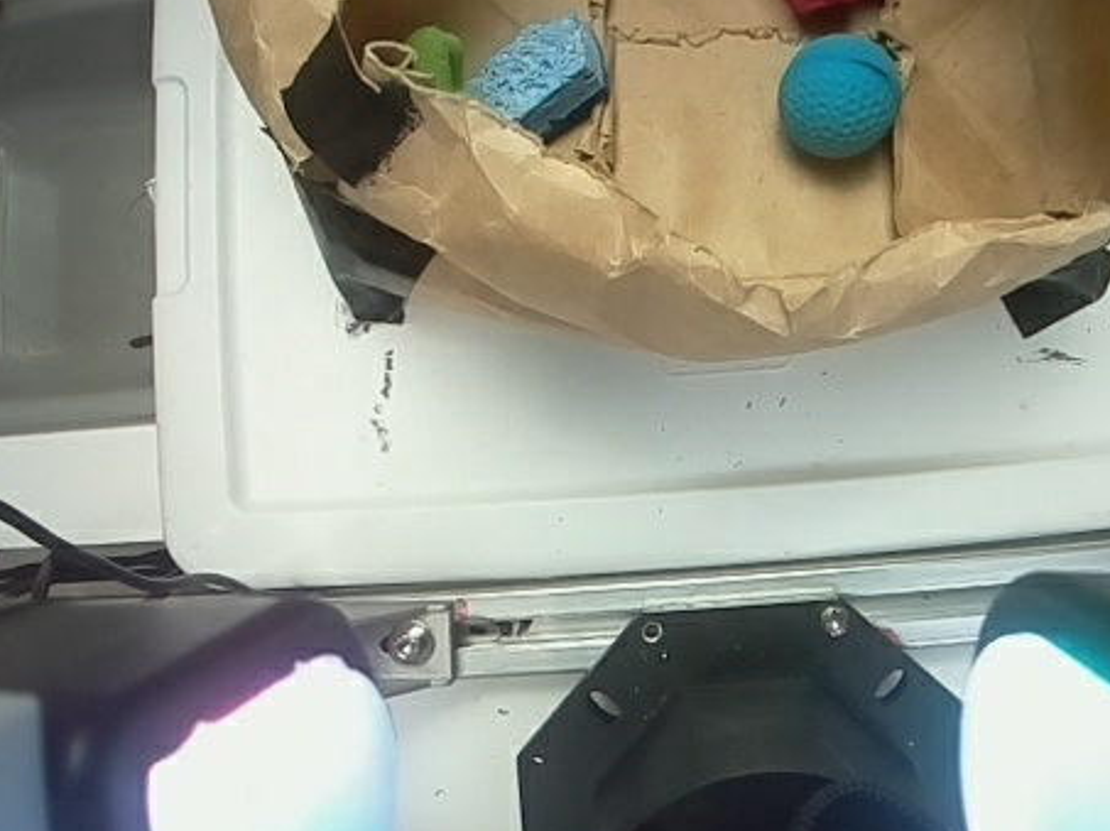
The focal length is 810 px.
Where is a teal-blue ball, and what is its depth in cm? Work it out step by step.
Position in the image: (841, 94)
Edge pixels: (840, 35), (840, 158)
Size in the image = 158 - 35 = 123 px
Actual size ≈ 3.8 cm
Distance from the camera = focal length · actual size / size in the image = 810 · 3.8 / 123 = 25.0 cm
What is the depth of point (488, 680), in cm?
28.1
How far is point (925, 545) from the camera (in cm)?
28.1
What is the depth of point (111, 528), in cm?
29.2
